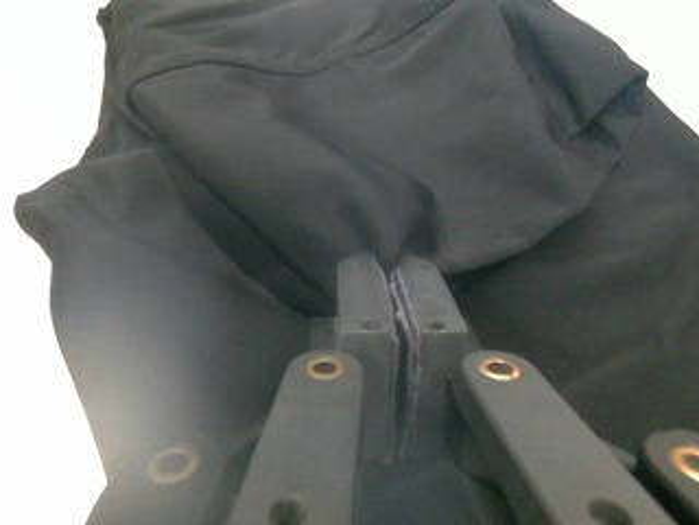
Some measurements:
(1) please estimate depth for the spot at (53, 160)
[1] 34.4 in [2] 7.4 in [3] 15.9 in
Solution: 2
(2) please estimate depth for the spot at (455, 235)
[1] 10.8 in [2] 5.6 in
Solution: 2
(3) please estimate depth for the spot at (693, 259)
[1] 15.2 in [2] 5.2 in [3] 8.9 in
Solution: 2
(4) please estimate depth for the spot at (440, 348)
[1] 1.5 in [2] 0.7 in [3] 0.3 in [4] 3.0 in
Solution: 4
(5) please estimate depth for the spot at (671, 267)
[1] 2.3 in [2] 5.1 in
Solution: 2
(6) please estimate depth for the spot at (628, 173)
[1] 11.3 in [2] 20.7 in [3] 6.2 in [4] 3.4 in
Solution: 3
